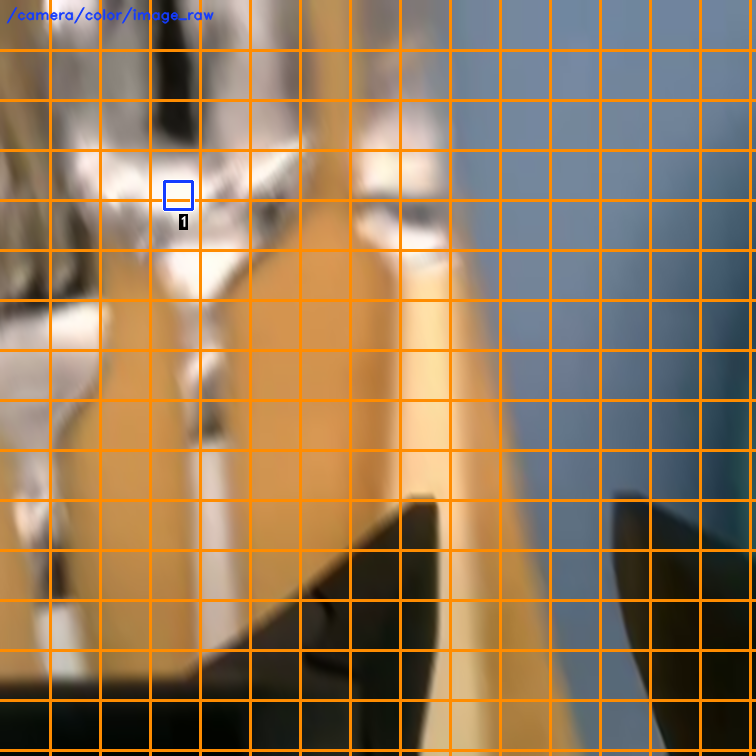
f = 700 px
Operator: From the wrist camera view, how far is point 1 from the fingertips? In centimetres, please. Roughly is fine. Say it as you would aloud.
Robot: Nine centimetres
